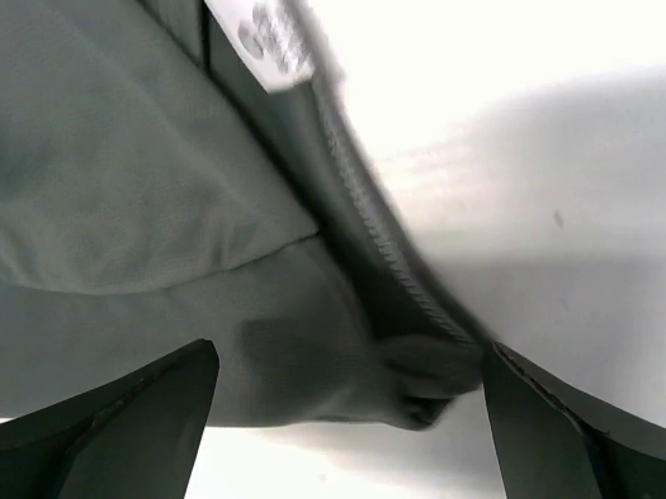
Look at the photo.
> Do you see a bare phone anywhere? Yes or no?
No
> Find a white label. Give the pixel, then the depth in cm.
(260, 31), 13.5 cm
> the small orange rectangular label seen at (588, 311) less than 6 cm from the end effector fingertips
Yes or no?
This image doesn't seem to have a small orange rectangular label in it.
